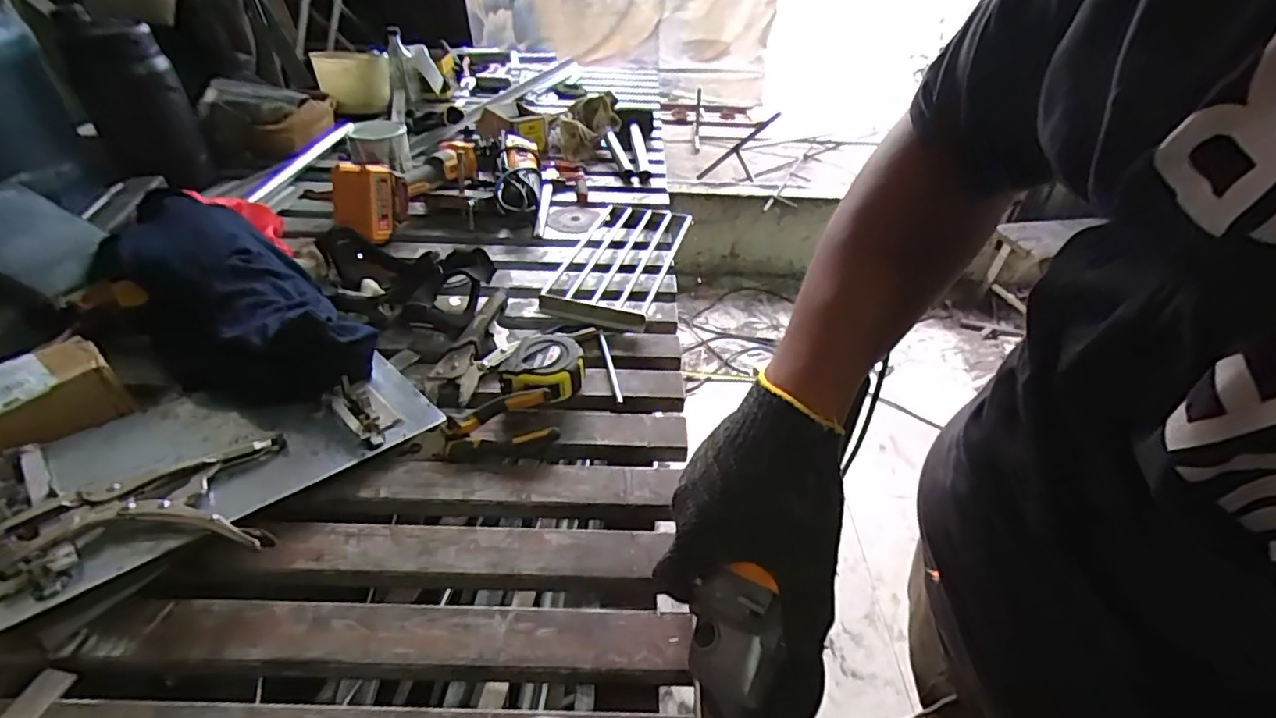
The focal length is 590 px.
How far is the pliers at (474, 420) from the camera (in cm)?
61.4
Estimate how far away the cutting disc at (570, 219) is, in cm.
103.4
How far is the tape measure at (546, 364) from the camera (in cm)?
67.4
